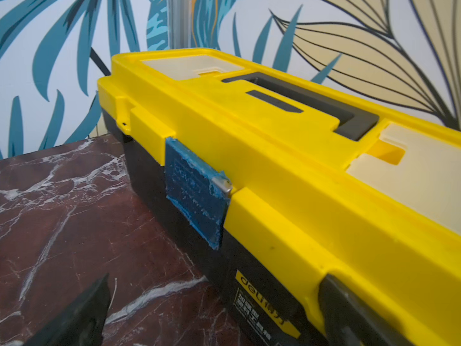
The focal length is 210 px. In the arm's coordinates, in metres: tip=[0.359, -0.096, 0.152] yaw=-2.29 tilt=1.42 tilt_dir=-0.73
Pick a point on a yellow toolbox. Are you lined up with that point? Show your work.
Yellow toolbox: at (276, 176)
Spot straight below the gripper: below the image
Error right in the image ≈ 0.025 m
Error up in the image ≈ 0.029 m
Image right, in the arm's axes = (cos(yaw), sin(yaw)) = (cos(-2.29), sin(-2.29)) = (-0.659, -0.752)
Image up, in the arm's axes = (-sin(yaw), cos(yaw)) = (0.752, -0.659)
Move = error right × image right + error up × image up = 0.025 × (-0.659, -0.752) + 0.029 × (0.752, -0.659) = (0.005, -0.038) m
Goal = tip + move = (0.359, -0.096) + (0.005, -0.038) = (0.364, -0.134) m
Distance to move = √(0.005² + (-0.038)²) = 0.038 m
Lined up (within 0.02 m)? 0.038 ≥ 0.02, so no
